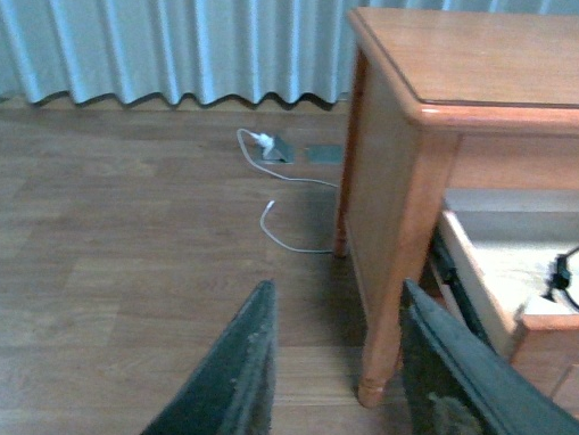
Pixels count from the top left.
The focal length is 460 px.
Tell me which of the charger @ x=559, y=270 and the surface at x=125, y=161 sits nearer to the lens.
The charger @ x=559, y=270
Is the surface at x=294, y=18 nearer the camera than the surface at x=549, y=117 is? (yes/no)
No
What's the straight distance from the charger @ x=559, y=270 over to the surface at x=297, y=195?
2.5 feet
Guess how far the surface at x=139, y=10 is from the lens.
4.7 feet
camera distance: the surface at x=239, y=106 less than the surface at x=140, y=247? (yes/no)
No
Find the real distance, not the image one, between the surface at x=239, y=106 and the surface at x=139, y=10.
1.5 feet
